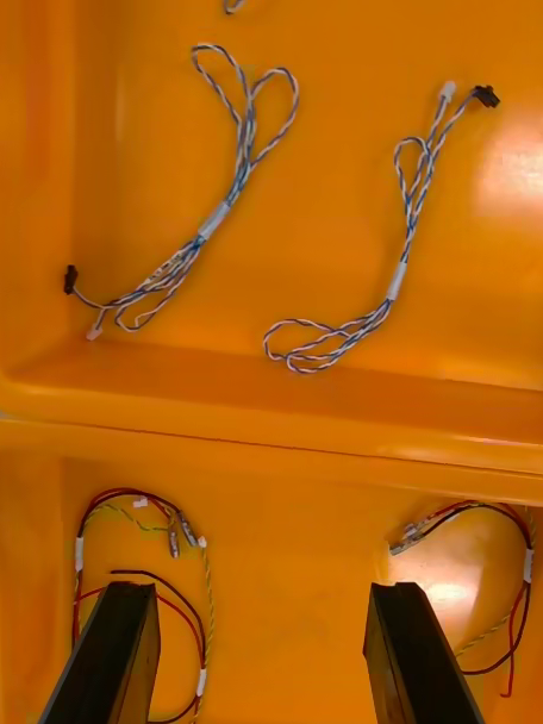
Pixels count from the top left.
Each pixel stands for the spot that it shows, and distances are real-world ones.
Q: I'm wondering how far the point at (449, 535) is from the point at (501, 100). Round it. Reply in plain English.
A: Approximately 24 centimetres.
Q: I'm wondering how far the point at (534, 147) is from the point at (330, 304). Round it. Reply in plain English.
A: Approximately 12 centimetres.
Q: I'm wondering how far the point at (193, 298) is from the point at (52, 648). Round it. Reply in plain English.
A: Approximately 25 centimetres.
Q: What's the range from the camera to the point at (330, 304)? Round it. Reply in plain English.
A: Roughly 25 centimetres.
